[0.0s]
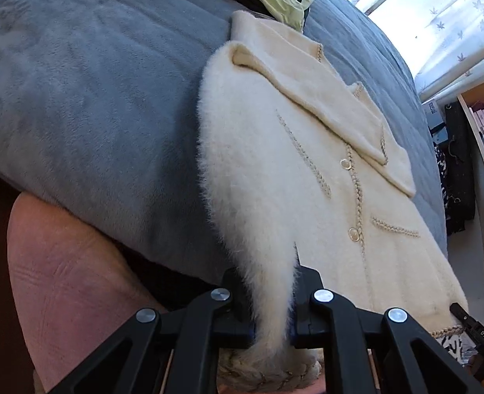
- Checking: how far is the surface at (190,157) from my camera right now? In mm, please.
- I'd say 252mm.
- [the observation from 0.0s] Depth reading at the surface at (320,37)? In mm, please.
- I'd estimate 549mm.
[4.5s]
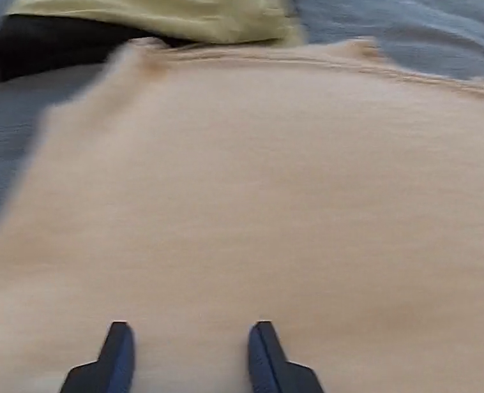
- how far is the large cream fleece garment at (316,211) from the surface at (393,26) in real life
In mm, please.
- Estimated: 285mm.
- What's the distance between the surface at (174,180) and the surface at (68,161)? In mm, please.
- Just about 51mm.
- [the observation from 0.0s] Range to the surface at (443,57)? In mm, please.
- Looks like 912mm.
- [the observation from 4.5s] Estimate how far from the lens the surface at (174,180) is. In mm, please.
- It's about 162mm away.
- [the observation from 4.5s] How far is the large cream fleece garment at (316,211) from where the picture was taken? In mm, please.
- Roughly 151mm from the viewpoint.
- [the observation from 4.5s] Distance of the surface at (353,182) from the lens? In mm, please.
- It's 162mm away.
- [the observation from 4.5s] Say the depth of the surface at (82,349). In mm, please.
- Somewhere near 108mm.
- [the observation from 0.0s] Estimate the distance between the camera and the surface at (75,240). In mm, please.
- Its depth is about 173mm.
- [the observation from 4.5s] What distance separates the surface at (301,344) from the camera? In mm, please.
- 116mm from the camera.
